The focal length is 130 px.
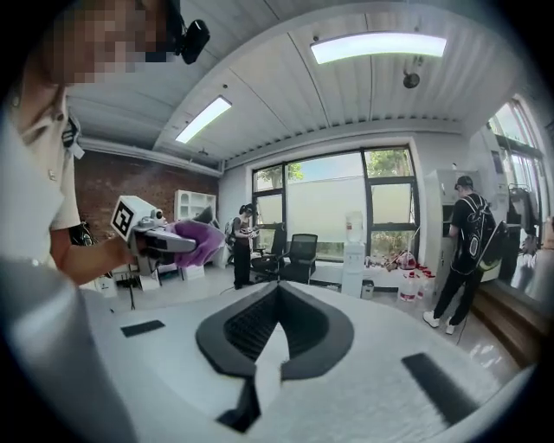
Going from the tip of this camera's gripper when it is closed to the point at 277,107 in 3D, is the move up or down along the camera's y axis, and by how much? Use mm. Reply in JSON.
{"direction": "up", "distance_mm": 1751}

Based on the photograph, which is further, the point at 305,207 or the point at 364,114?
the point at 305,207

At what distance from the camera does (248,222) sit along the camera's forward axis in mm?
2347

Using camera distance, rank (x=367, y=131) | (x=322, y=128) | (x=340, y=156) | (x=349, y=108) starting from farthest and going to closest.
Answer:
(x=340, y=156) → (x=322, y=128) → (x=367, y=131) → (x=349, y=108)

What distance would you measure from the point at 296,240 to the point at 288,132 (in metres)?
2.11

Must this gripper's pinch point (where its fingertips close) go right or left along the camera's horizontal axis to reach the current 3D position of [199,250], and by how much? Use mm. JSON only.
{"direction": "left", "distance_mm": 140}

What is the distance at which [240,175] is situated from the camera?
3.38 meters

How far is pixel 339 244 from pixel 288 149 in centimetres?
226.3

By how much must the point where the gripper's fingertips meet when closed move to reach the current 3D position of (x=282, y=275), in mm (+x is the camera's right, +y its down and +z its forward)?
(78, 818, 1769)

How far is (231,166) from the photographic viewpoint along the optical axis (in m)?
3.41

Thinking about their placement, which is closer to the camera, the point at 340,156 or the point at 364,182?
the point at 364,182

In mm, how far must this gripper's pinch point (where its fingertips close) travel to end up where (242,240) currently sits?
2218

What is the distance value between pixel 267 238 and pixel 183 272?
83.86 inches

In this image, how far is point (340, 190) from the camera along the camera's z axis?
2.44m

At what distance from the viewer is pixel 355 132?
6.176 ft

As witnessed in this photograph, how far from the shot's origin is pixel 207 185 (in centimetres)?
351.7

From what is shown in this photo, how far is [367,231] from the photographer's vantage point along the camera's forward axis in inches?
83.42

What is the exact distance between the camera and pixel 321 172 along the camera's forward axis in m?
2.64

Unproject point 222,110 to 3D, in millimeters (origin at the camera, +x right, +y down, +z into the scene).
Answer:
(-687, -1325, 1267)

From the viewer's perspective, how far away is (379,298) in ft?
5.03

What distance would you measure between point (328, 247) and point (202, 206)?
10.492 ft

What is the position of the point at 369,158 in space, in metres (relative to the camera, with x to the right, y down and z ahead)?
(1.787, -1.160, 2.131)

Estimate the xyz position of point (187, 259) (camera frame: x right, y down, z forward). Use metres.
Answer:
(-0.174, 0.080, 0.217)

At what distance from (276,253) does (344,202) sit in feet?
5.45

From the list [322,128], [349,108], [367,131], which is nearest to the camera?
[349,108]

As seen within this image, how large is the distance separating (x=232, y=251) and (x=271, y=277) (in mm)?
939
